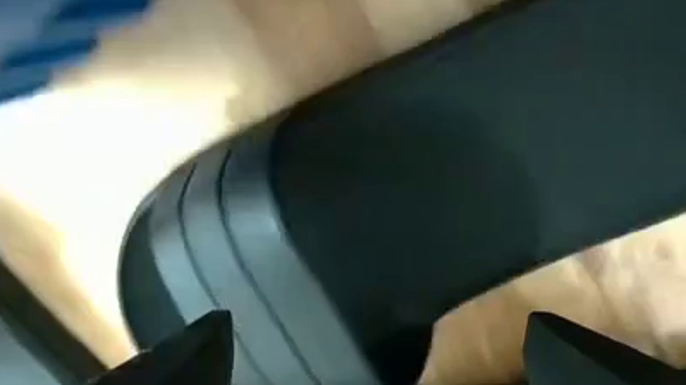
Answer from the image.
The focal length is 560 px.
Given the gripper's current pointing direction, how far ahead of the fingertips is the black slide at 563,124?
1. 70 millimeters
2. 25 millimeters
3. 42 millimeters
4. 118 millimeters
1

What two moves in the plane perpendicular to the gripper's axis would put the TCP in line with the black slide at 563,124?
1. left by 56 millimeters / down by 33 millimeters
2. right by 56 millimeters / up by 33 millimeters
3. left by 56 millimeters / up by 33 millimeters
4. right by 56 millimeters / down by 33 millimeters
2

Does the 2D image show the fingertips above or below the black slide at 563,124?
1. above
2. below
2

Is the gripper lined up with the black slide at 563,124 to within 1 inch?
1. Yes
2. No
2

